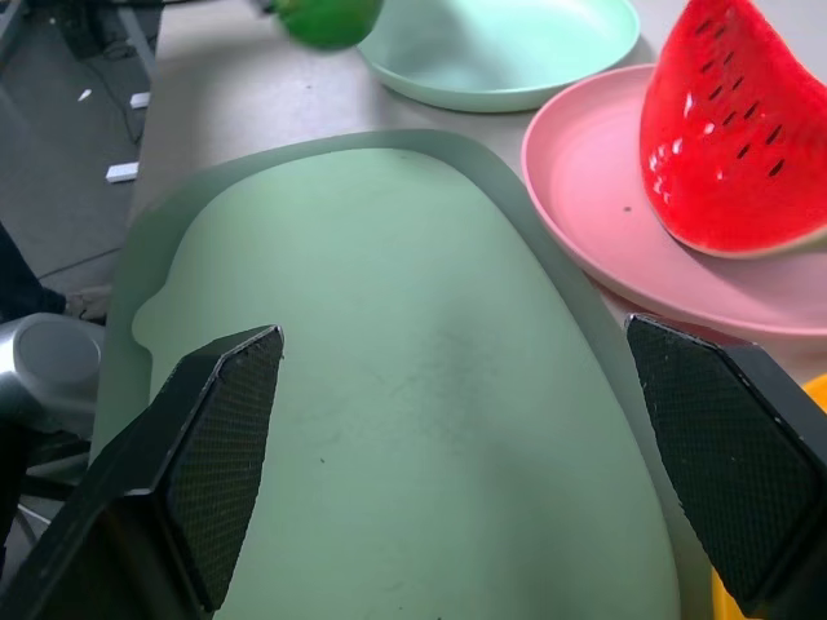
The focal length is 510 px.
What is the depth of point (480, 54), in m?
0.356
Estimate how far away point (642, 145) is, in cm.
26.0
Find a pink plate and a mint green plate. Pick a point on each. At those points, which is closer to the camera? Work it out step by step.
Pink plate: pixel (582, 168), depth ~ 27.0 cm
Mint green plate: pixel (455, 54), depth ~ 35.9 cm
Compare the depths: 27.0 < 35.9
Closer to the camera: pink plate
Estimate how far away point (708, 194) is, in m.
0.216
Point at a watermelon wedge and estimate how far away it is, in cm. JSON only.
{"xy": [733, 122], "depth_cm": 20.8}
